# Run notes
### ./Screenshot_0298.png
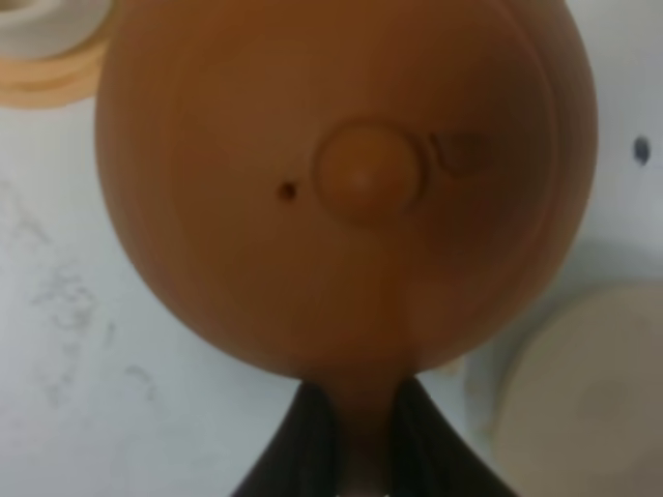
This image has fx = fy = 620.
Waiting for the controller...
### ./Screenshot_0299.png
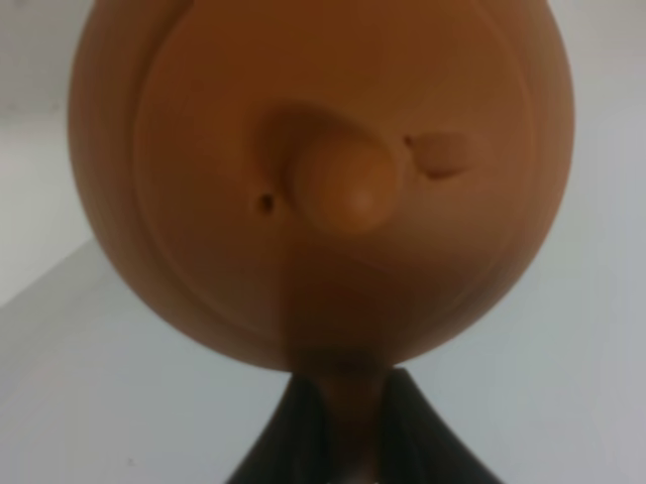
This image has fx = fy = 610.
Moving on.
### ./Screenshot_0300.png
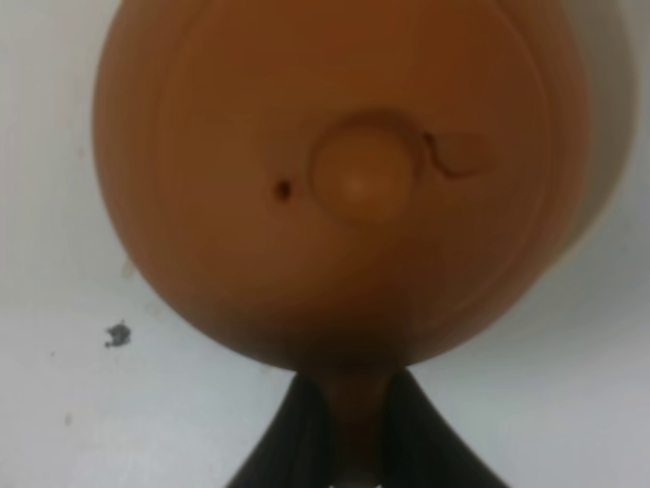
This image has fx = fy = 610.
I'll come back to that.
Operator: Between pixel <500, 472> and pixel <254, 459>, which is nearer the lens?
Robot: pixel <254, 459>
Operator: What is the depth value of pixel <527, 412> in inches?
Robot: 6.4
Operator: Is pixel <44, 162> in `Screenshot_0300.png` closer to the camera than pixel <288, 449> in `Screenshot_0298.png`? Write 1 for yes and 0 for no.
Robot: 0
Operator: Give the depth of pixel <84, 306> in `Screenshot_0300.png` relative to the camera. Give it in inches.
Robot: 6.7
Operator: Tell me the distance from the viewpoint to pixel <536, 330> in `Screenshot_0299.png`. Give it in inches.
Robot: 14.8
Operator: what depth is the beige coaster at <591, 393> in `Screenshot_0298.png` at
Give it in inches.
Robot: 9.2
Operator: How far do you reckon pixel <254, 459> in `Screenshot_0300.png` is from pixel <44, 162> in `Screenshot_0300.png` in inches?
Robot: 4.6
